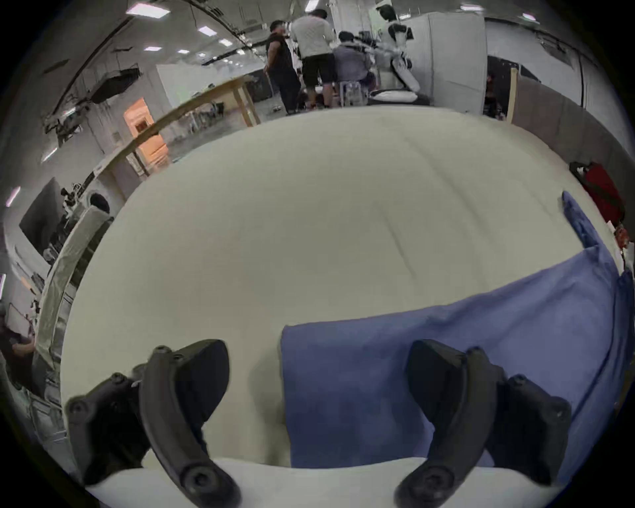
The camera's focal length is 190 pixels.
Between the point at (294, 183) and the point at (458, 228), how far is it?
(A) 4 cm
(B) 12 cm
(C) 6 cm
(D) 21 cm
(D) 21 cm
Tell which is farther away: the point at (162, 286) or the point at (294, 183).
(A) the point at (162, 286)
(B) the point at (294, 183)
(B) the point at (294, 183)
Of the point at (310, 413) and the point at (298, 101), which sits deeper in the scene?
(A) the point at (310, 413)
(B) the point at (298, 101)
(B) the point at (298, 101)
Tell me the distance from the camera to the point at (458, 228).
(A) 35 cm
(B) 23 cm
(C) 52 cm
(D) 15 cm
(D) 15 cm
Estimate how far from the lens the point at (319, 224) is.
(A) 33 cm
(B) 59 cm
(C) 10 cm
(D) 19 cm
(D) 19 cm
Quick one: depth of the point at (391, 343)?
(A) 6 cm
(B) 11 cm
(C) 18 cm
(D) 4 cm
(B) 11 cm
